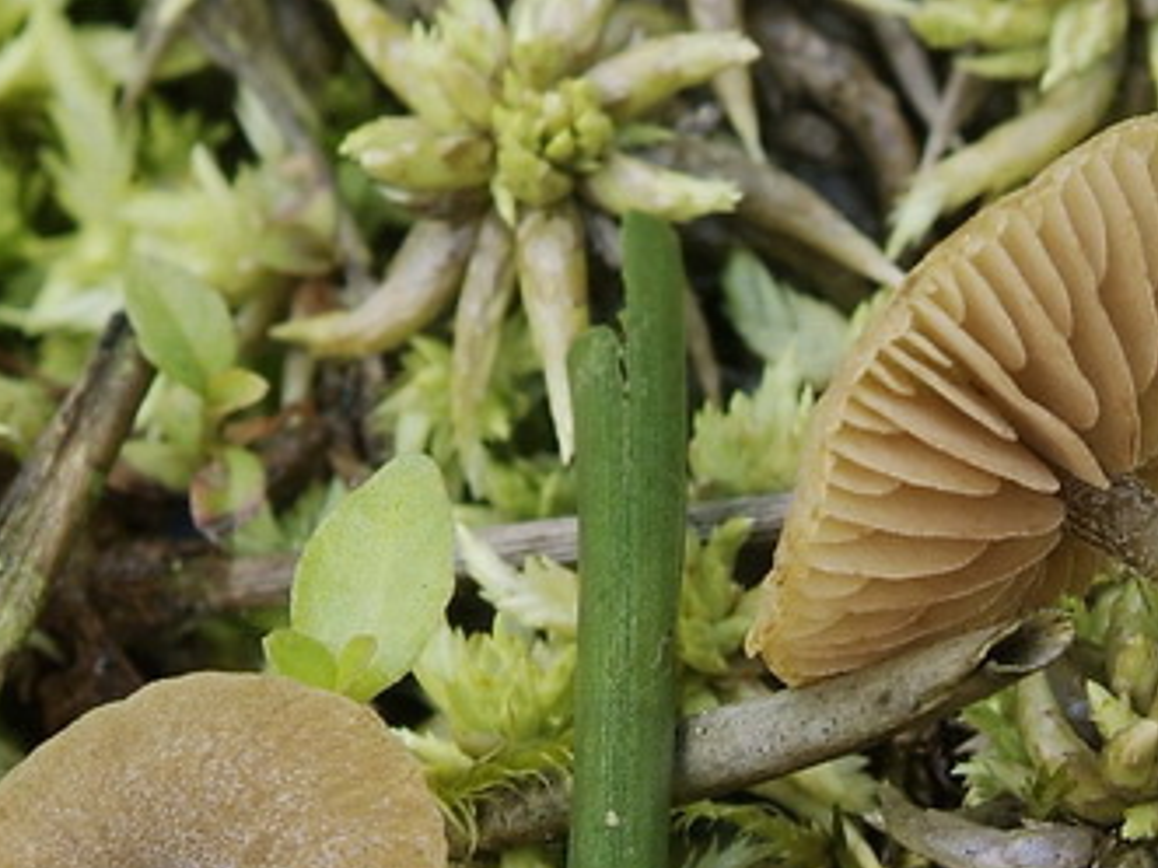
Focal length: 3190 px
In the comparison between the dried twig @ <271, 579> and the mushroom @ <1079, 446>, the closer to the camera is the mushroom.
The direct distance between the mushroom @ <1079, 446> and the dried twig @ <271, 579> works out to 1.3 in.
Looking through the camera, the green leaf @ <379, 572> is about 4.1 in away.
